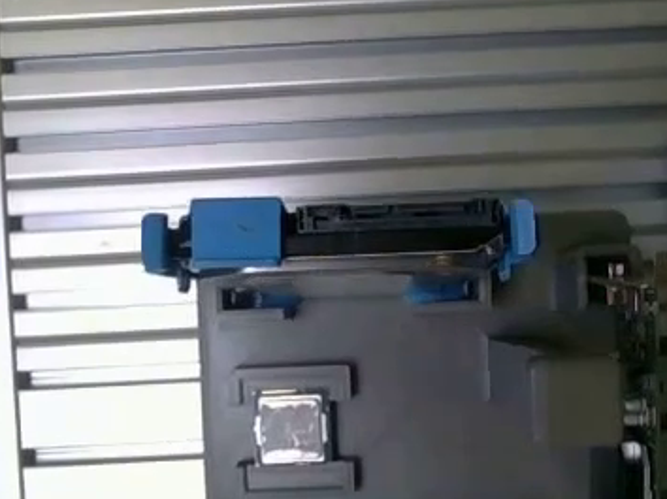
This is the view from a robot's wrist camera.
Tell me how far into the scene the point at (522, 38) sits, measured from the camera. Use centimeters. about 38.3 centimeters
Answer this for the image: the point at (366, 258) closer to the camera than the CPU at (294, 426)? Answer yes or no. yes
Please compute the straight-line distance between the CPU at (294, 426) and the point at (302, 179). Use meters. about 0.123 meters
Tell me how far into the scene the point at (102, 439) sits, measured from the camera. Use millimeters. about 375 millimeters
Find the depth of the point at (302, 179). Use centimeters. about 38.2 centimeters
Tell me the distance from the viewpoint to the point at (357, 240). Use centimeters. about 22.3 centimeters
